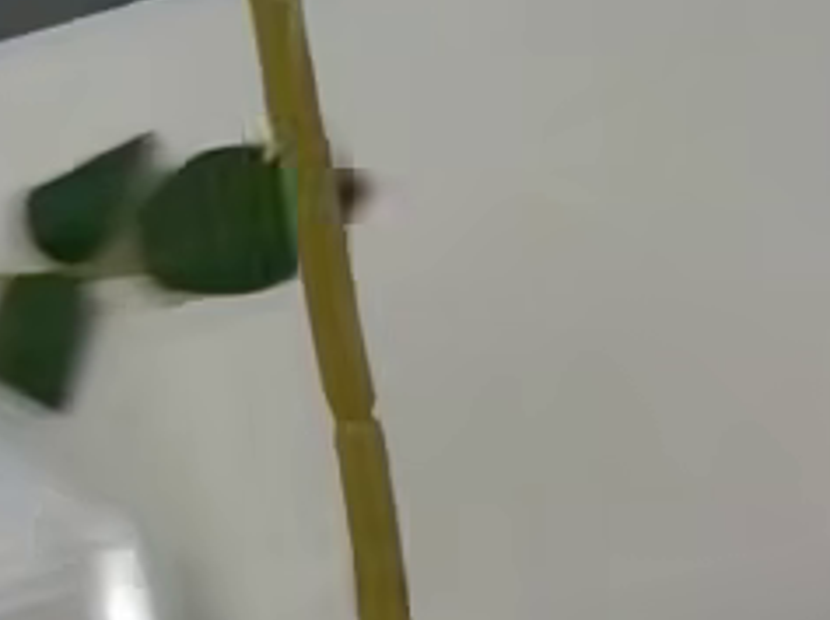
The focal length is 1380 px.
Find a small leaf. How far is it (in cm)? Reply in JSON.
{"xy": [82, 211], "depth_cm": 40.7}
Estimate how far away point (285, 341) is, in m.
0.407
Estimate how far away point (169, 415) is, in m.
0.399
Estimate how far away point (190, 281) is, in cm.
41.0
